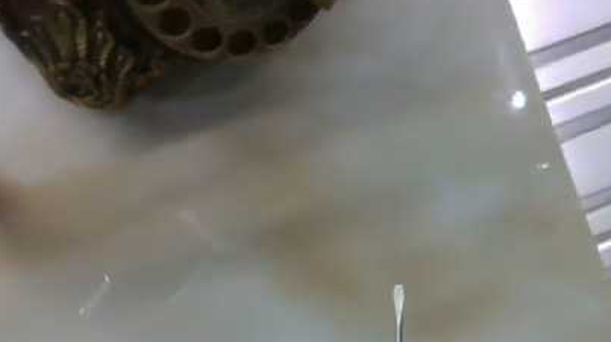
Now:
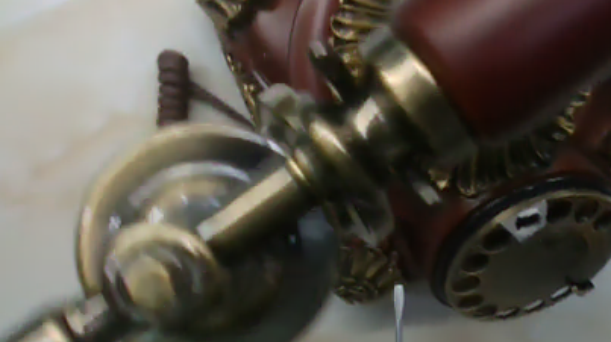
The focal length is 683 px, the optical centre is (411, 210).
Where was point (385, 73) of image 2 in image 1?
out of view
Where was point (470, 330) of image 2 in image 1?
[263, 124]
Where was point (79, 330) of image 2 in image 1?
out of view
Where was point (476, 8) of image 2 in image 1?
out of view
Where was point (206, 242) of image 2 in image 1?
out of view
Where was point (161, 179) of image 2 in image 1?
out of view
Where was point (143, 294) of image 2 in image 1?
out of view
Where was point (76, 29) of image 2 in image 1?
out of view
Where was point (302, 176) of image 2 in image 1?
out of view
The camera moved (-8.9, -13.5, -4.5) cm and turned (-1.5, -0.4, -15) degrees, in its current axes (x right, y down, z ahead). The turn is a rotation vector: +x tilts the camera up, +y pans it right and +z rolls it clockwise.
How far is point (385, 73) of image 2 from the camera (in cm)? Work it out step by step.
Same point in image 1: out of view, so can't triangulate
Depth by eye ≈ 11.4 cm
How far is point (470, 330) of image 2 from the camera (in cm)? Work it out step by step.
Same point in image 1: (263, 124)
Lens distortion: small
Without the rotation = (263, 124) rotated by (1.5, 0.4, 15) degrees = (297, 71)
Shift in y = 71 − 330 = -259 px
Pixels from centre = 71 − 210 = -139 px
Depth = (focal length × move down − pixels from centre × move ahead) / shift = (683 × (-13.5) − (-139) × (-4.5)) / (-259) = (-9220.5 − 625.5) / (-259) = -9846 / (-259) = 38.0 cm
